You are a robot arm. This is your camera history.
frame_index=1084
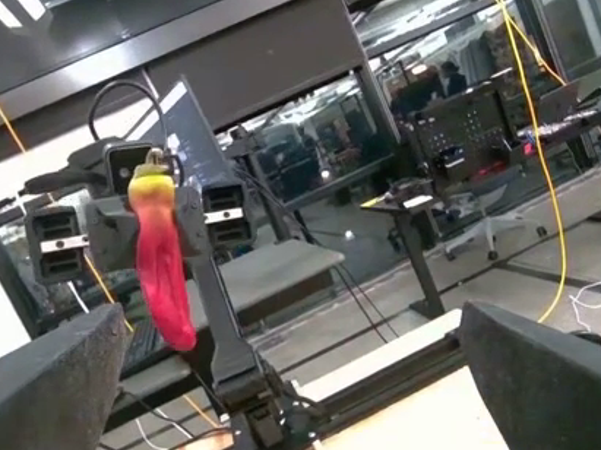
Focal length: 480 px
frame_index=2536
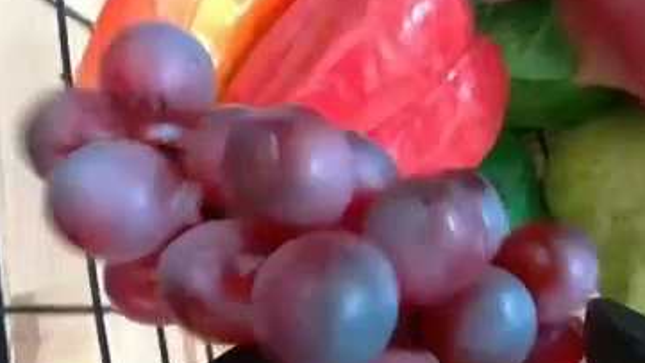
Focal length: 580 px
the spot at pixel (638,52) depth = 0.14 m
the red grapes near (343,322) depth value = 0.07 m
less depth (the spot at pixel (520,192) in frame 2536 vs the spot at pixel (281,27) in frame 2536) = the spot at pixel (281,27) in frame 2536
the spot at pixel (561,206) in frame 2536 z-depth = 0.20 m
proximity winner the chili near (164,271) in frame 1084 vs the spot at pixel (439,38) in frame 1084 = the chili near (164,271) in frame 1084
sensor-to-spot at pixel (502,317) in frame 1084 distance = 0.10 m
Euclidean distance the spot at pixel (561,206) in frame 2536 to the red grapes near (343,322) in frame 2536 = 0.15 m
